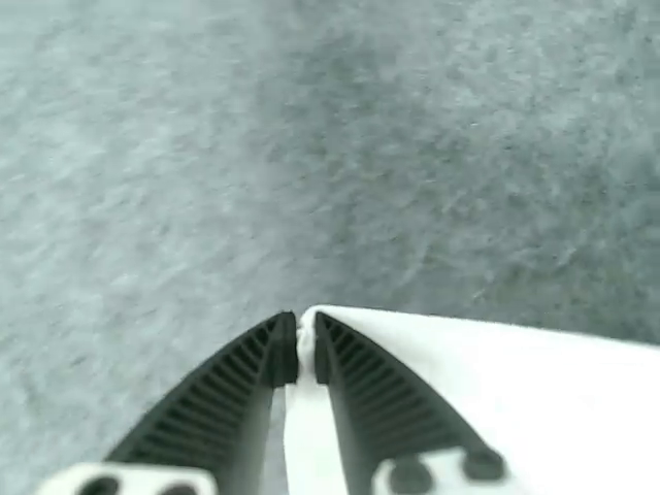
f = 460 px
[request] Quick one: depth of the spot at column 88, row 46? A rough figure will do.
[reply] Around 22 cm.
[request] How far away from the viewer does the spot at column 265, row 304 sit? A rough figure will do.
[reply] Around 22 cm.
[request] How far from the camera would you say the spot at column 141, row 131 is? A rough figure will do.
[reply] Around 22 cm.
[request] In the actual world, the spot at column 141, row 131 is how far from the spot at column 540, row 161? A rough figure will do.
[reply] Around 19 cm.
